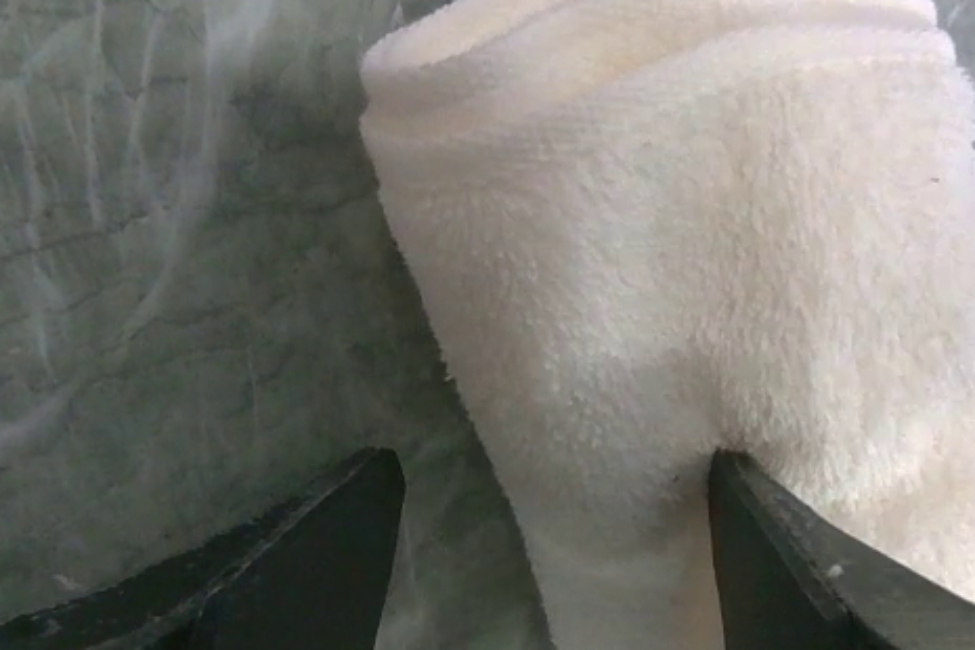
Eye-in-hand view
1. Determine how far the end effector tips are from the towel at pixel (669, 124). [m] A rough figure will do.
around 0.06m
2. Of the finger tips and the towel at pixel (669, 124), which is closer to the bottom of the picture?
the finger tips
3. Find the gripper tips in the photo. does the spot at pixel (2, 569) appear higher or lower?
lower
